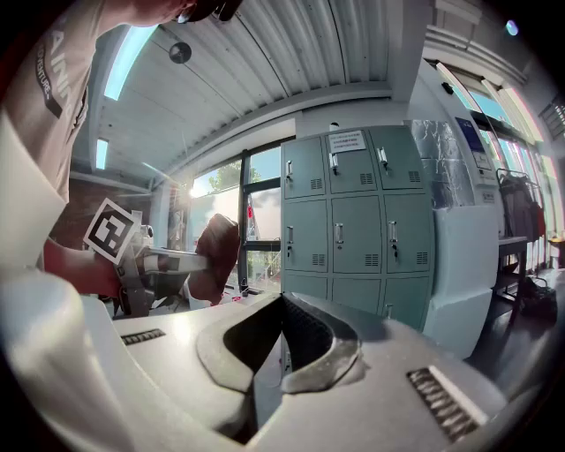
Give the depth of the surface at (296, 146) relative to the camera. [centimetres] It's 85 cm away.
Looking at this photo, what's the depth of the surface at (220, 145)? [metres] Roughly 1.81 m from the viewpoint.
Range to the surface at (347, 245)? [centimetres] About 68 cm from the camera.
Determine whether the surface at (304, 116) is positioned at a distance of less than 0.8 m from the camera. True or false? False.
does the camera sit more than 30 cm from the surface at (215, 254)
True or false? False.
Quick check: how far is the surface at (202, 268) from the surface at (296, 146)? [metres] That's roughly 0.94 m.
